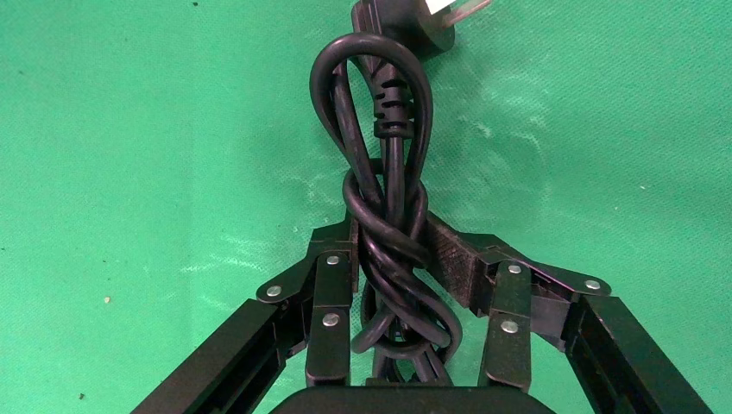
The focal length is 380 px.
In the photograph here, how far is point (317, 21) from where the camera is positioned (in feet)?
0.483

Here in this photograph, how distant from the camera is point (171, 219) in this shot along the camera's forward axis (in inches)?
6.96

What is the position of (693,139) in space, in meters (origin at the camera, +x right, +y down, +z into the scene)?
(0.123, -0.027, 0.140)

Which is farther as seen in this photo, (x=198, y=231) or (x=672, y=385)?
(x=198, y=231)

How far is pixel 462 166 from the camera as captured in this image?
0.154 metres

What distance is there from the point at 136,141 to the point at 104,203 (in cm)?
3.7

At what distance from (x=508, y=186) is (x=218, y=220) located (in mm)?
129

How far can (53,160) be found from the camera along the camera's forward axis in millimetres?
178

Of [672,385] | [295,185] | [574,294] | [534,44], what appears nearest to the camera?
[672,385]

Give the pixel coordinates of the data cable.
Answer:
[388, 216]

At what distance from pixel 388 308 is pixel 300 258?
51 millimetres

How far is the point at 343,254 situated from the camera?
120 mm

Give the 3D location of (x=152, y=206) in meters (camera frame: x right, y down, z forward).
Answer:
(-0.101, -0.002, 0.177)

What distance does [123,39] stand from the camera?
0.159 meters

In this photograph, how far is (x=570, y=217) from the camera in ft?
0.502

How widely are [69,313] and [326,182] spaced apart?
0.161 metres

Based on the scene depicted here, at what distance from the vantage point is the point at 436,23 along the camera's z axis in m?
0.129

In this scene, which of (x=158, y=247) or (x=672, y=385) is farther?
(x=158, y=247)
